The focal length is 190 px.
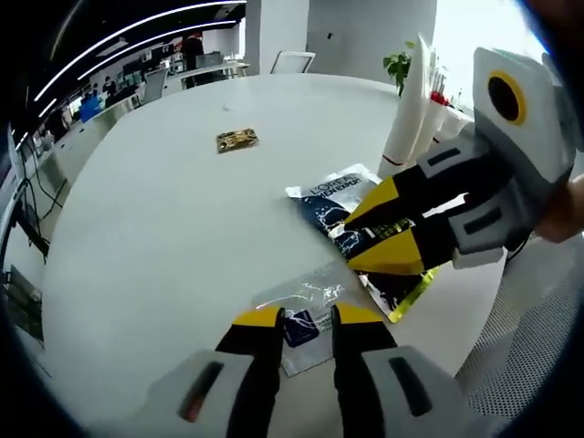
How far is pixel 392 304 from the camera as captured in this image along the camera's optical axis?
0.413 feet

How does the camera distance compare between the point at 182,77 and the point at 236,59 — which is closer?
the point at 182,77

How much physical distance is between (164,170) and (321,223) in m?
0.23

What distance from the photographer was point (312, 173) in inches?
8.89

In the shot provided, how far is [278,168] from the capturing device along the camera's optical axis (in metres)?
0.23

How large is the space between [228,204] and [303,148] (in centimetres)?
14.2

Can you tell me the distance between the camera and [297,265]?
0.488ft

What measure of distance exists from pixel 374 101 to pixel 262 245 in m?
0.65

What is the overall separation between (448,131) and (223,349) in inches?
9.57

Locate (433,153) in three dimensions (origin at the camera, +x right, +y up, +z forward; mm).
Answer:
(98, 46, 105)

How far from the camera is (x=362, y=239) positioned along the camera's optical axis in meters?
0.16

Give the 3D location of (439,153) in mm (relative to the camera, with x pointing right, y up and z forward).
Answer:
(100, 45, 101)

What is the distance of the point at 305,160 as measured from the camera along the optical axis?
0.24 metres

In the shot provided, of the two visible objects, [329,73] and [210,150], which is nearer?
[210,150]

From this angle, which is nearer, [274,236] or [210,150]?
[274,236]

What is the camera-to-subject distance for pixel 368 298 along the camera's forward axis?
0.13m

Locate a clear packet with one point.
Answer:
(307, 314)

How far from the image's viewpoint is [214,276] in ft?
0.45
